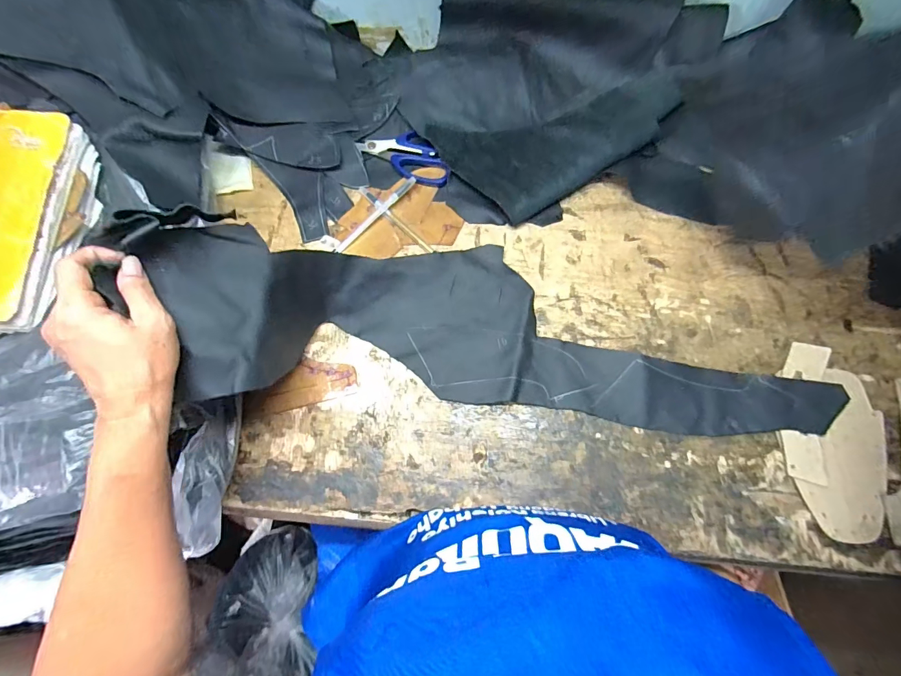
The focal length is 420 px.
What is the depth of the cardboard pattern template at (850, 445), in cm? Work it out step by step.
Edge pixels: (828, 347), (832, 539)
True span ≈ 19.3 cm
Span in the image = √((832 − 828)² + (539 − 347)²) = 192 px
Distance from the camera = focal length × true span ÷ span in the image = 420 × 19.3 ÷ 192 = 42.2 cm
